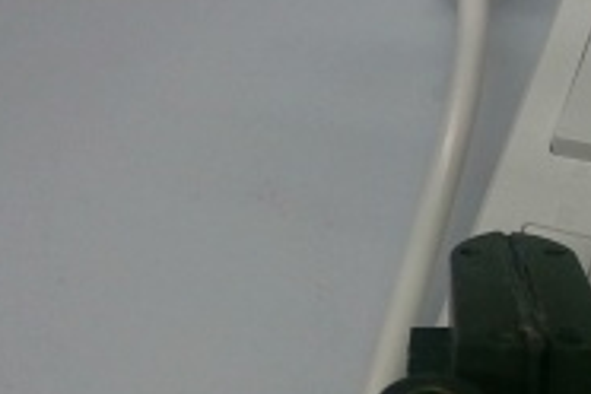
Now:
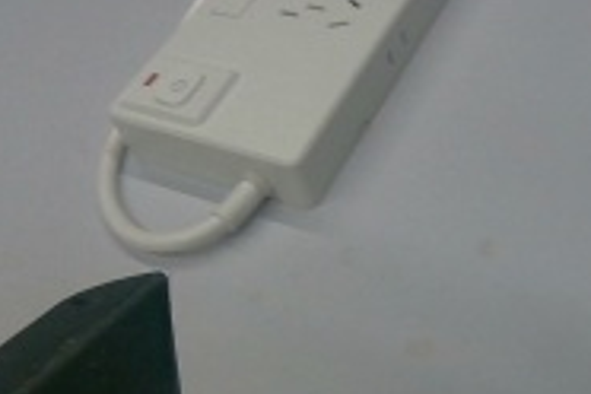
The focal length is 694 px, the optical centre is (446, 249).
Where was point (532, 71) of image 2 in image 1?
out of view
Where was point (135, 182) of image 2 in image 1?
out of view
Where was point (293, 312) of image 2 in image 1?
out of view
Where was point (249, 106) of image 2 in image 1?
out of view
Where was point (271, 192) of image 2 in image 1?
out of view
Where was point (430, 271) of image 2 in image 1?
out of view
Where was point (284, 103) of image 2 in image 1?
out of view
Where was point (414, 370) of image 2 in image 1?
out of view
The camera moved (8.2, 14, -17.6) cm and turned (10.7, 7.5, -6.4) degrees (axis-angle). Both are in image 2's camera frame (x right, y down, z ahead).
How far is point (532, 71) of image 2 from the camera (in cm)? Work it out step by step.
Same point in image 1: out of view, so can't triangulate
Depth by eye ≈ 28.1 cm
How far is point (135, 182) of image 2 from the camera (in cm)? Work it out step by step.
Same point in image 1: out of view, so can't triangulate
Depth by eye ≈ 26.8 cm
